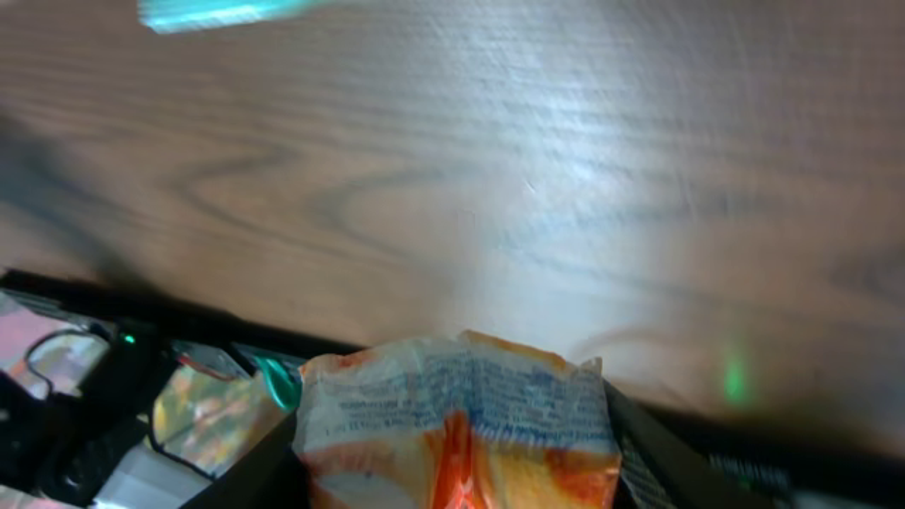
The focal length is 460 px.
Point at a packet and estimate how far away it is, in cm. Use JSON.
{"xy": [460, 423], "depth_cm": 7.3}
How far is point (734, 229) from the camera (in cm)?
17.7
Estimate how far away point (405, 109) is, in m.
0.176
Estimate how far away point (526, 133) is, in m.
0.170
